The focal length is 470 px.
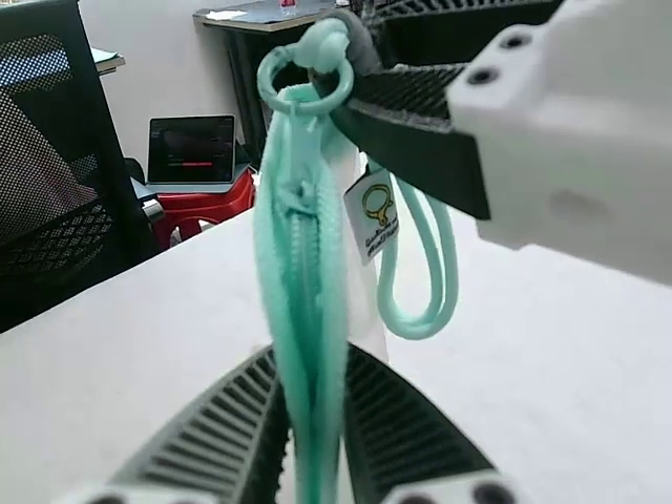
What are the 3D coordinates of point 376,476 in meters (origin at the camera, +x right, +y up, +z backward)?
(0.007, -0.039, -0.084)

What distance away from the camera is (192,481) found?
3.22 inches

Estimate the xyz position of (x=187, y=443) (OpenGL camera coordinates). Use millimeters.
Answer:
(-28, -36, -90)

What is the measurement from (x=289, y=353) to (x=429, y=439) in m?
0.036

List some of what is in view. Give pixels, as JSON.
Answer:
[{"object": "small tag", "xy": [377, 215]}, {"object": "laptop", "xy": [191, 147]}]

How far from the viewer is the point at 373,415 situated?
99mm

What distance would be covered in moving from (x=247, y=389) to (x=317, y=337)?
0.019 m

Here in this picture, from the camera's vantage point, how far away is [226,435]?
9.3 centimetres

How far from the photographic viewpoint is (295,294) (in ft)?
0.370

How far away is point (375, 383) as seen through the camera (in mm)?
108

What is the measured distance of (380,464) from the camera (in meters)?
0.086

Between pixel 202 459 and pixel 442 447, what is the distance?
0.044 m

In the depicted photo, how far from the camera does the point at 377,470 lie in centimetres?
8.5

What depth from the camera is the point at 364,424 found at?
97mm
